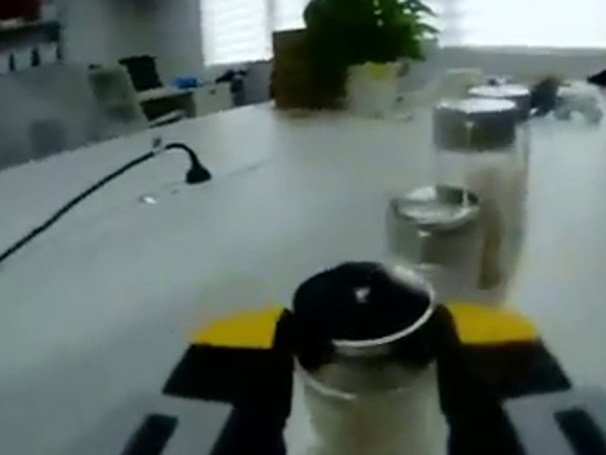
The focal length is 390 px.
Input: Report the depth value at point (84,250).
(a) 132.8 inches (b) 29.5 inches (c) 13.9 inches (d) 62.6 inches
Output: c
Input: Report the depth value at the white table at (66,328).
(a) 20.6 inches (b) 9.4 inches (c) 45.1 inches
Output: b
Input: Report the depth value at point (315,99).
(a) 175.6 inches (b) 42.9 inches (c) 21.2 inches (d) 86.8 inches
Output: b
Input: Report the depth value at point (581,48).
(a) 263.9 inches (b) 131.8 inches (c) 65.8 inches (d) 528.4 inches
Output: c
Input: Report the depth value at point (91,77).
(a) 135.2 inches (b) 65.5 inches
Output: b
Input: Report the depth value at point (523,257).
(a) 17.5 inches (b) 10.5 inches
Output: b
